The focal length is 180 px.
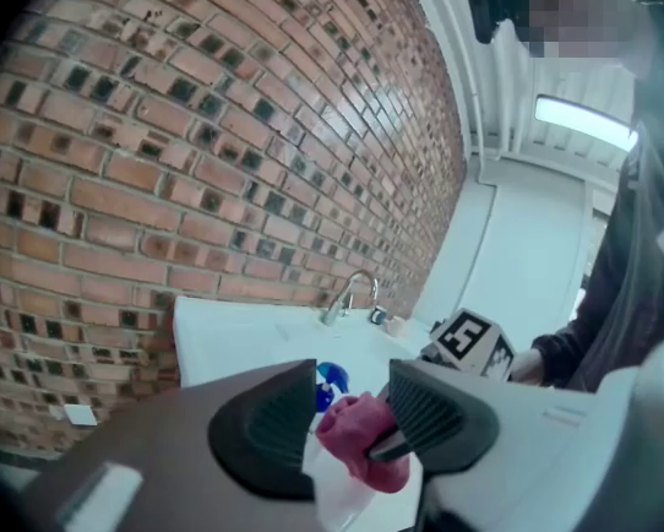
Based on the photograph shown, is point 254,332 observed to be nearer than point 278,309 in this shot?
Yes

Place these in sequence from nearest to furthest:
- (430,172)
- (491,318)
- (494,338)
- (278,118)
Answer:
(494,338)
(278,118)
(430,172)
(491,318)

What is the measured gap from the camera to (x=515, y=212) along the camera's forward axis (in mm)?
1284

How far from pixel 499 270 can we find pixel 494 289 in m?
0.194

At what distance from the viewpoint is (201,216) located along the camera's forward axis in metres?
0.364

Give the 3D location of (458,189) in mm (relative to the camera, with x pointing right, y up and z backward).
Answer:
(1299, 821, -1592)

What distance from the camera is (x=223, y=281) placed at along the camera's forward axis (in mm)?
447

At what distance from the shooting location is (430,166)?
98.9 cm

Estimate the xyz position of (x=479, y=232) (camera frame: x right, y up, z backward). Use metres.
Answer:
(1.464, 0.357, -1.502)

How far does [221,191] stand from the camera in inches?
14.69

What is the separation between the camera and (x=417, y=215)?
1.071m

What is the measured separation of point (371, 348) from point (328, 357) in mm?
269

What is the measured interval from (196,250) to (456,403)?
0.492 metres

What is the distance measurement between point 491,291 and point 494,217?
750 millimetres

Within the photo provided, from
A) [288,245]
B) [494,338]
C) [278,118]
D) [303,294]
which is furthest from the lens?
[303,294]

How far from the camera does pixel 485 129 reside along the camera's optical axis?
1383 millimetres

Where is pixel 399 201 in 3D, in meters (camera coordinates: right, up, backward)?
(0.342, 0.333, -0.879)

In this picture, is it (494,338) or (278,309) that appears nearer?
(494,338)

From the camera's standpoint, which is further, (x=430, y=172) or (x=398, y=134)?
(x=430, y=172)

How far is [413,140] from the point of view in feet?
2.544

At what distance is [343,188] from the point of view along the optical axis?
60.5cm

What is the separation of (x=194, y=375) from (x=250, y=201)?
0.381m

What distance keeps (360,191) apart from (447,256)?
1465 millimetres
